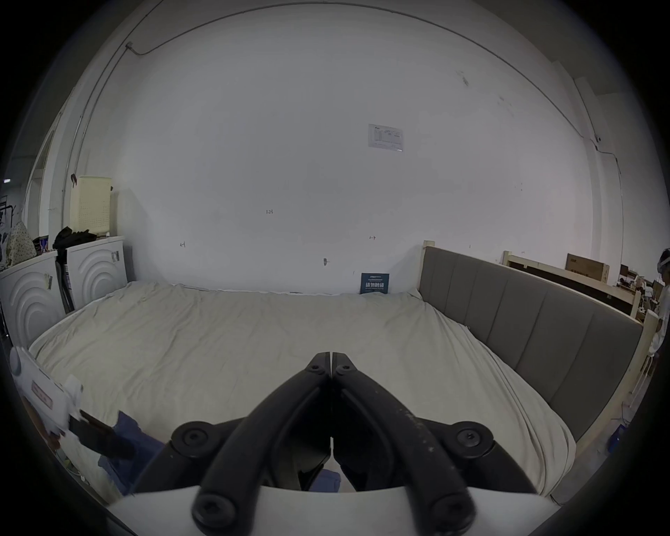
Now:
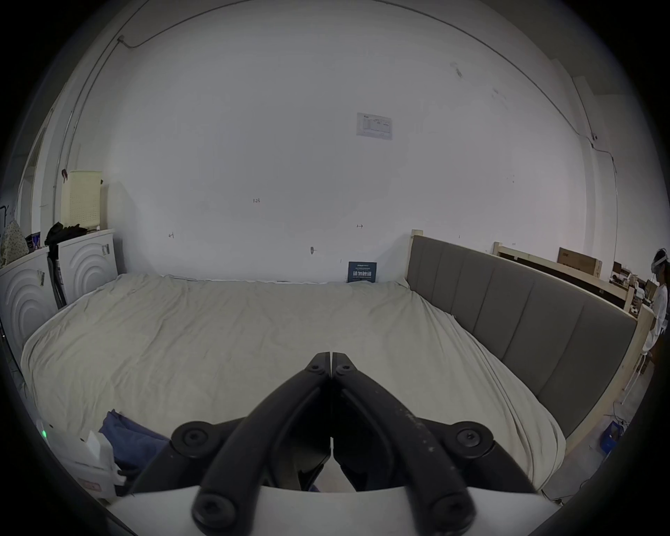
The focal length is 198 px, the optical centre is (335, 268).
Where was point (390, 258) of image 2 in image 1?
[403, 269]
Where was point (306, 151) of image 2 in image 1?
[318, 162]
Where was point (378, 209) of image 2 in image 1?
[391, 220]
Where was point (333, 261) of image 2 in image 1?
[345, 272]
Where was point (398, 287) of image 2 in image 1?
[411, 298]
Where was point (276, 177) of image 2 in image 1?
[289, 189]
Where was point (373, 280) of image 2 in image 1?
[385, 291]
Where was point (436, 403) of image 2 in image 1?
[453, 413]
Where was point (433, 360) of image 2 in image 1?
[449, 371]
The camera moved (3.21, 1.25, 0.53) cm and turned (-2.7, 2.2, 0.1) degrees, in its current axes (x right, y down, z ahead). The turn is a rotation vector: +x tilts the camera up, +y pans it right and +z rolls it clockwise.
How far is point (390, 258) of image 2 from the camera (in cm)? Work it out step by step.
Same point in image 1: (403, 269)
Lens distortion: small
Corrected for the turn = (403, 269) rotated by (2.7, -2.2, -0.1) degrees = (395, 260)
Shift in x = 395 - 390 = 5 px, too small to triangulate
Depth by eye ~ 121.7 cm
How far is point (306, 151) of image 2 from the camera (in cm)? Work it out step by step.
Same point in image 1: (318, 162)
Lens distortion: too large to triangulate
Depth by eye ~ 100.3 cm
